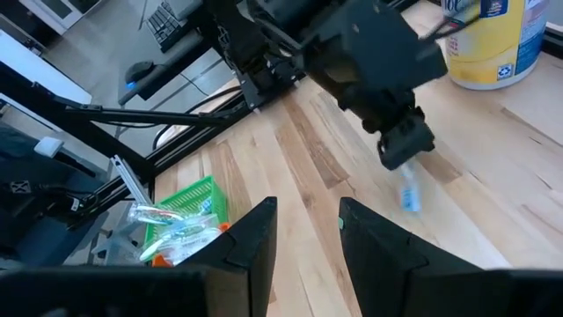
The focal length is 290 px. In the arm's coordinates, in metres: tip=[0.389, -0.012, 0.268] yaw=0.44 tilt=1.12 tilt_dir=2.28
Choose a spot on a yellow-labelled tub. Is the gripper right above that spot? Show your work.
Yellow-labelled tub: pixel (493, 40)
Going straight down, the gripper lands: below the image
Gap right in the image ~ 0.179 m
Gap up in the image ~ 0.273 m
Image right, in the arm's axes = (cos(yaw), sin(yaw)) = (cos(0.44), sin(0.44)) = (0.905, 0.426)
Image up, in the arm's axes = (-sin(yaw), cos(yaw)) = (-0.426, 0.905)
Move = gap right * image right + gap up * image up = 0.179 * (0.905, 0.426) + 0.273 * (-0.426, 0.905) = (0.046, 0.323) m
New position = tip + move = (0.389, -0.012) + (0.046, 0.323) = (0.435, 0.311) m
Length of the move = sqrt(0.046**2 + 0.323**2) = 0.326 m
Lined up (within 0.02 m)? 0.326 >= 0.02, so no
